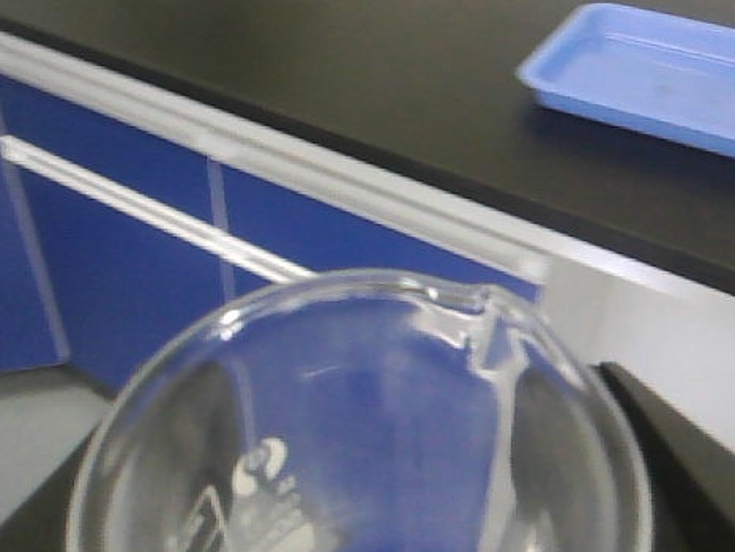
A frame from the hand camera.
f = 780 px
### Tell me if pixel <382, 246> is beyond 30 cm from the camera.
yes

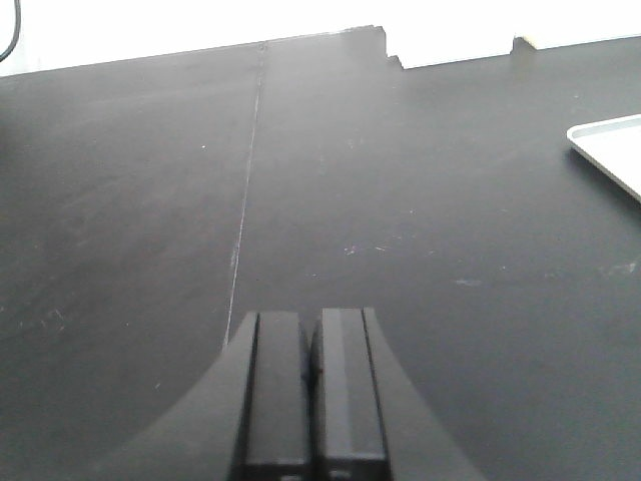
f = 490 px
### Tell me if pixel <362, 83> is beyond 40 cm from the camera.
yes

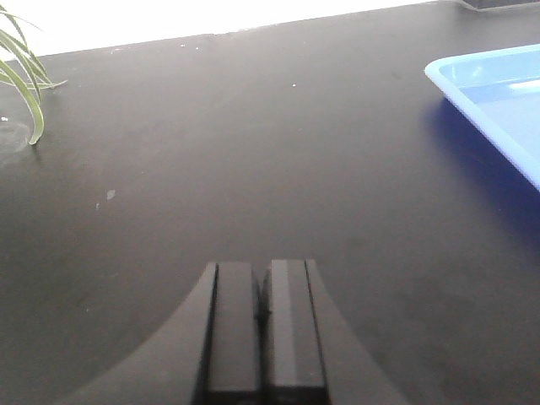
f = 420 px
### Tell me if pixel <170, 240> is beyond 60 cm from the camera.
no

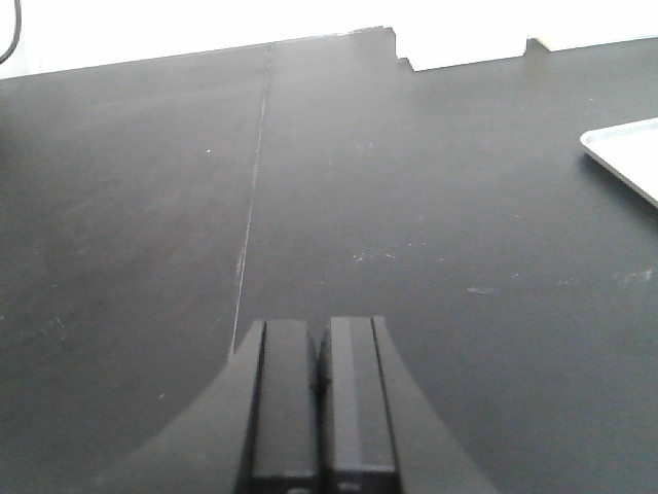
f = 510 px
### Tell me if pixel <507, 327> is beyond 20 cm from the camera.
yes

